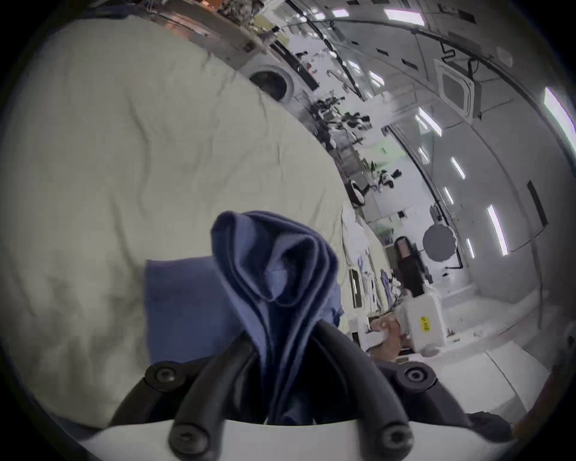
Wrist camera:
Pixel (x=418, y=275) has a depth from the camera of 9.2 inches.
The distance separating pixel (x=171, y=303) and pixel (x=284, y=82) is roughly 62.6 inches.
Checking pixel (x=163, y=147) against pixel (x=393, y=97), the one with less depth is pixel (x=163, y=147).
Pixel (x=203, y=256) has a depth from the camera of 8.8 inches.
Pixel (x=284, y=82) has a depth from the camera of 41.6 inches.
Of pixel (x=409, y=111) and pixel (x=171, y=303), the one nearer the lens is pixel (x=171, y=303).
